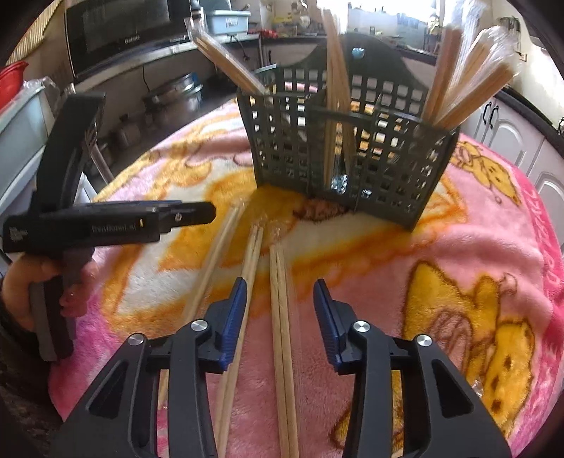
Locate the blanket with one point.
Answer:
[494,254]

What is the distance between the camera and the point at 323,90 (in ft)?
0.524

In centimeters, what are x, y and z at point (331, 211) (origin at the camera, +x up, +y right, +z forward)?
(1.9, 4.9, 20.2)

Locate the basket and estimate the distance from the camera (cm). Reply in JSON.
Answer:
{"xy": [349, 148], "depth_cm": 15.8}

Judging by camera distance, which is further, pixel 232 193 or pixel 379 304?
pixel 232 193

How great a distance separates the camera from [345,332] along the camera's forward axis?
7.5 centimetres

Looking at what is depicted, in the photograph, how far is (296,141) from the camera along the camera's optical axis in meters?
0.176

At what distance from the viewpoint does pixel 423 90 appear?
0.436 ft

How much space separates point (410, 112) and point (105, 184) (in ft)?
2.416

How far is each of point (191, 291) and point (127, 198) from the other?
0.204m

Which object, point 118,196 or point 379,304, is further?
point 118,196

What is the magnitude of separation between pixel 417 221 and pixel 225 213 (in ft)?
0.607

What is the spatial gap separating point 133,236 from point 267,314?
0.341 feet

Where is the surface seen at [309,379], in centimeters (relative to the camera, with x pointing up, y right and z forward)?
(-9.5, 1.9, 11.5)

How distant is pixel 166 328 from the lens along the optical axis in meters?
0.141

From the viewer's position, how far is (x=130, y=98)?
0.697m

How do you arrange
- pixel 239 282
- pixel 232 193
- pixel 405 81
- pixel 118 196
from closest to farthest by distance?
pixel 239 282, pixel 405 81, pixel 232 193, pixel 118 196

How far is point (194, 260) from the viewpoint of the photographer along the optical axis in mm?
182

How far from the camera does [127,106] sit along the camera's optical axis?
702mm
